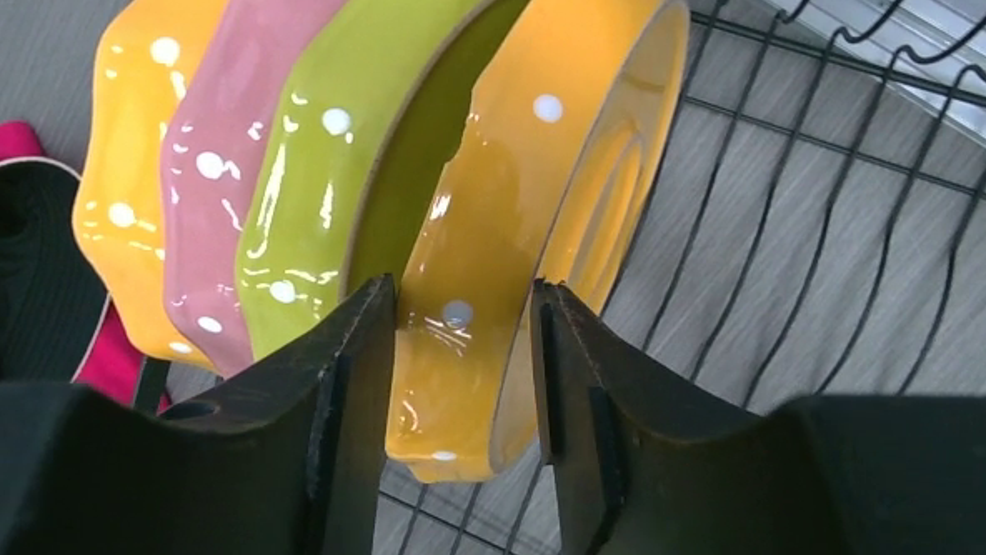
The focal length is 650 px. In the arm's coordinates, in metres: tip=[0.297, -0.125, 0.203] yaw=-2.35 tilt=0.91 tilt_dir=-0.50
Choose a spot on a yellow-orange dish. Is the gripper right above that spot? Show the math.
Yellow-orange dish: pixel (540, 194)
Where the gripper would land: (470, 301)
Error right in the picture ≈ 0.016 m
Error up in the picture ≈ 0.025 m
Picture right, in the arm's axes = (cos(yaw), sin(yaw)) = (cos(-2.35), sin(-2.35)) = (-0.703, -0.711)
Picture up, in the arm's axes = (-sin(yaw), cos(yaw)) = (0.711, -0.703)
Move = error right × picture right + error up × picture up = 0.016 × (-0.703, -0.711) + 0.025 × (0.711, -0.703) = (0.007, -0.029) m
Target = tip + move = (0.297, -0.125) + (0.007, -0.029) = (0.304, -0.154) m
Distance to move = √(0.007² + (-0.029)²) = 0.030 m
Lined up (within 0.02 m)? 0.030 ≥ 0.02, so no
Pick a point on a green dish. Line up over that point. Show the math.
Green dish: pixel (367, 127)
Where the gripper would land: (470, 301)
Error right in the picture ≈ -0.024 m
Error up in the picture ≈ 0.040 m
Picture right, in the arm's axes = (cos(yaw), sin(yaw)) = (cos(-2.35), sin(-2.35)) = (-0.703, -0.711)
Picture up, in the arm's axes = (-sin(yaw), cos(yaw)) = (0.711, -0.703)
Move = error right × picture right + error up × picture up = -0.024 × (-0.703, -0.711) + 0.040 × (0.711, -0.703) = (0.045, -0.011) m
Target = tip + move = (0.297, -0.125) + (0.045, -0.011) = (0.342, -0.136) m
Distance to move = √(0.045² + (-0.011)²) = 0.046 m
Lined up before moving (within 0.02 m)? 0.046 ≥ 0.02, so no
